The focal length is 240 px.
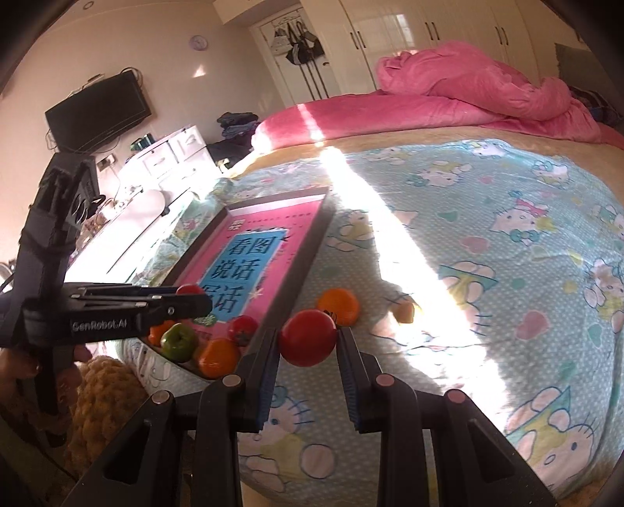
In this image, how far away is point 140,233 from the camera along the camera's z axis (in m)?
1.082

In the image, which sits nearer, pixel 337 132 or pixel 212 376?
pixel 212 376

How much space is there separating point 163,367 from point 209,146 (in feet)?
6.103

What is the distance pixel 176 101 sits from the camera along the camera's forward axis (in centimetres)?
144.9

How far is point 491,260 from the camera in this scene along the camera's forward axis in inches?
7.86

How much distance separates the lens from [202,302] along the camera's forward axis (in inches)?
7.12

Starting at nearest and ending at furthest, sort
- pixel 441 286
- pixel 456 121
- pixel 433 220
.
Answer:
pixel 441 286, pixel 433 220, pixel 456 121

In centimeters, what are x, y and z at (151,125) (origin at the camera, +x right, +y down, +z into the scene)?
(-123.8, -116.2, 130.7)

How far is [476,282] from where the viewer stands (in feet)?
0.628

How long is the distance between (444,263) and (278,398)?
0.209 m

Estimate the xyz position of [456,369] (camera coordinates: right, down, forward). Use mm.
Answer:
(113, 74, 148)

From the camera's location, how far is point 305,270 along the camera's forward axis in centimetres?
27.8

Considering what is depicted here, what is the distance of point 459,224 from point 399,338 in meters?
0.173

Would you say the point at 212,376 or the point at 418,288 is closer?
the point at 212,376

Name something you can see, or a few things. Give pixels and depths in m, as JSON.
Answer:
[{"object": "loose orange", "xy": [338, 306], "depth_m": 0.207}]

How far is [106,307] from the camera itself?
0.093 metres

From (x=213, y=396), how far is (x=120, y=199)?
5.177ft

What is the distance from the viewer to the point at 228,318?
0.880 ft
